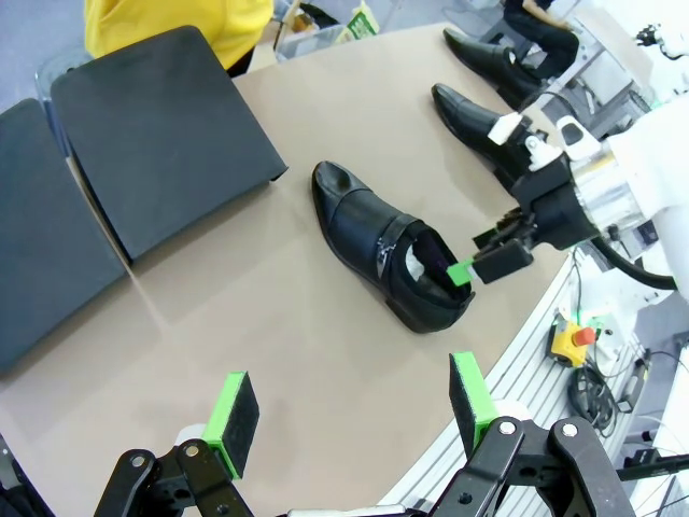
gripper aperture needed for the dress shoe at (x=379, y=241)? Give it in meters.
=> 0.098 m
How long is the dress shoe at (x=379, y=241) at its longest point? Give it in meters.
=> 0.265 m
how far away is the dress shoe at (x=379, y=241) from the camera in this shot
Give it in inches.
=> 18.2 in
